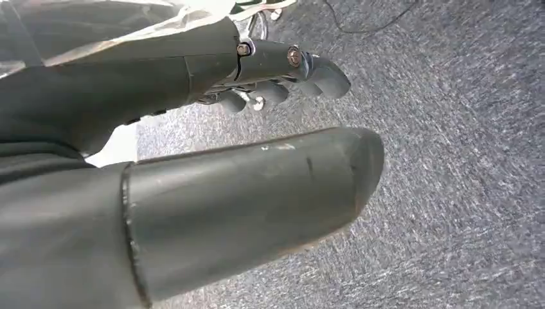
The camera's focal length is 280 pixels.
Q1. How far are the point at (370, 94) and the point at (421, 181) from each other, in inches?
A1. Roughly 9.5 inches

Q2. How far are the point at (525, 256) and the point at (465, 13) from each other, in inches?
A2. Roughly 18.6 inches

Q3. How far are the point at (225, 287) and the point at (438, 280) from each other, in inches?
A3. Roughly 25.7 inches

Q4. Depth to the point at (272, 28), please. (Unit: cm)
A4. Roughly 93.9 centimetres

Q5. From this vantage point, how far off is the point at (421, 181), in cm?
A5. Roughly 56.9 centimetres

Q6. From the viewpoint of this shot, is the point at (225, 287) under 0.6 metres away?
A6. No

